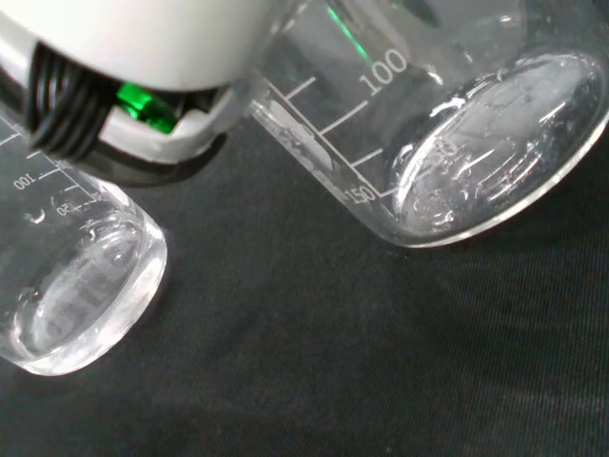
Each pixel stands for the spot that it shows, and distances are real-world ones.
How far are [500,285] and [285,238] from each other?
6.8 centimetres

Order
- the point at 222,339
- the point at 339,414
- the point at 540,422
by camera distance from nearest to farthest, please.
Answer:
the point at 540,422
the point at 339,414
the point at 222,339

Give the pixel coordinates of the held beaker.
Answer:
[466,134]

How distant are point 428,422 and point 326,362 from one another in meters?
0.03

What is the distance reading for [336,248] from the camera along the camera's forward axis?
161 millimetres

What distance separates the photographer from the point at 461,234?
139mm

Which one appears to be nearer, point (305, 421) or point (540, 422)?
point (540, 422)

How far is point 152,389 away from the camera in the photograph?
6.34 inches

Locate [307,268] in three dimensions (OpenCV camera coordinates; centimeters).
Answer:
(0.0, 1.1, 16.2)

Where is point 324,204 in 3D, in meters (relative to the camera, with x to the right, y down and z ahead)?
(0.005, -0.008, 0.176)

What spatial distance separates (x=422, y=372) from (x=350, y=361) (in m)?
0.02

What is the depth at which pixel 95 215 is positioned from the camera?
0.21 metres

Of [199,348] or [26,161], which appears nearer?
[199,348]

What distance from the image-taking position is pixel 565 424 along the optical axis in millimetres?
103

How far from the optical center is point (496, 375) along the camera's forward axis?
0.12 m

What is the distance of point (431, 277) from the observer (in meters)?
0.14

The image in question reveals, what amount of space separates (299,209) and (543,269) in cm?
7.8

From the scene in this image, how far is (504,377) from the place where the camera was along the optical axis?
114 millimetres
